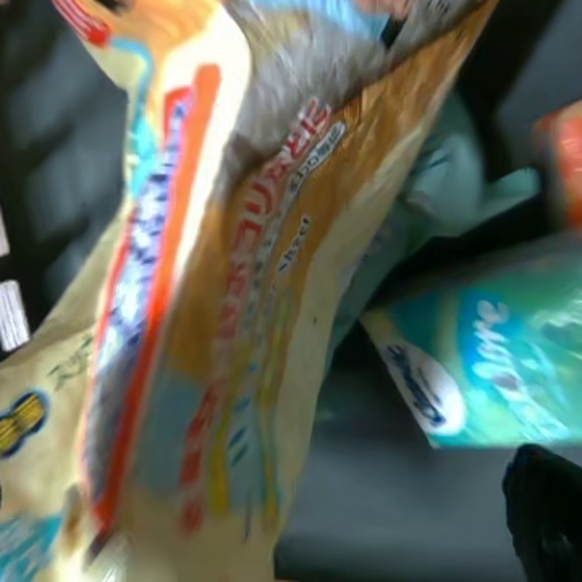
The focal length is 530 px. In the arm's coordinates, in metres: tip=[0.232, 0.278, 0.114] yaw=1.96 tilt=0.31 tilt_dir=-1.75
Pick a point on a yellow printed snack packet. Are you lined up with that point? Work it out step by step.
Yellow printed snack packet: pixel (212, 275)
Where the gripper would land: (316, 312)
Gap right in the picture ≈ -0.005 m
Gap up in the picture ≈ 0.038 m
Picture right, in the arm's axes = (cos(yaw), sin(yaw)) = (cos(1.96), sin(1.96)) = (-0.379, 0.925)
Picture up, in the arm's axes = (-sin(yaw), cos(yaw)) = (-0.925, -0.379)
Move = gap right · picture right + gap up · picture up = -0.005 · (-0.379, 0.925) + 0.038 · (-0.925, -0.379) = (-0.033, -0.019) m
Goal = tip + move = (0.232, 0.278) + (-0.033, -0.019) = (0.199, 0.259) m
Length of the move = √((-0.033)² + (-0.019)²) = 0.038 m
Lined up (within 0.02 m)? 0.038 ≥ 0.02, so no
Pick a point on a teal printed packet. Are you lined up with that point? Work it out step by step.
Teal printed packet: pixel (518, 356)
Where the gripper would land: (316, 312)
Gap right in the picture ≈ 0.057 m
Gap up in the picture ≈ 0.006 m (measured parallel to the ground, though from here the point appears below the landing spot)
Picture right, in the arm's axes = (cos(yaw), sin(yaw)) = (cos(1.96), sin(1.96)) = (-0.379, 0.925)
Picture up, in the arm's axes = (-sin(yaw), cos(yaw)) = (-0.925, -0.379)
Move = gap right · picture right + gap up · picture up = 0.057 · (-0.379, 0.925) + 0.006 · (-0.925, -0.379) = (-0.027, 0.050) m
Goal = tip + move = (0.232, 0.278) + (-0.027, 0.050) = (0.205, 0.328) m
Length of the move = √((-0.027)² + 0.050²) = 0.057 m
Lined up (within 0.02 m)? 0.057 ≥ 0.02, so no
